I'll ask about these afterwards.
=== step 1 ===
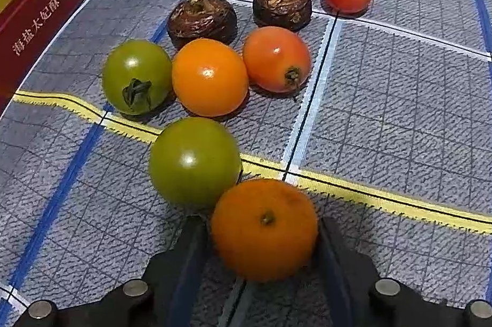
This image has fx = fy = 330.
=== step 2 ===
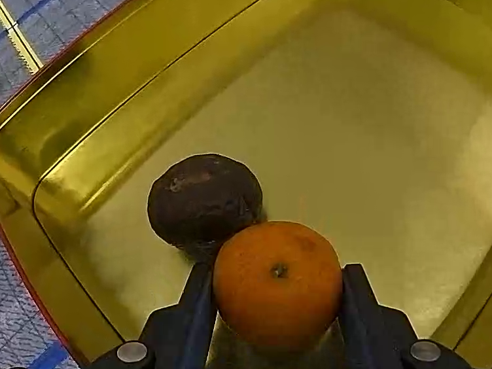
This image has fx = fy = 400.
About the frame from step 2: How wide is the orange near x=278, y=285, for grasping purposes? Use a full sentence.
The estimated width of the orange near x=278, y=285 is 0.035 m.
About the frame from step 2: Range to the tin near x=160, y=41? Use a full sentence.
The tin near x=160, y=41 sits 0.174 m from the camera.
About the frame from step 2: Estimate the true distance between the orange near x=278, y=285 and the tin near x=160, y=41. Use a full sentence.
The distance of the orange near x=278, y=285 from the tin near x=160, y=41 is about 0.127 m.
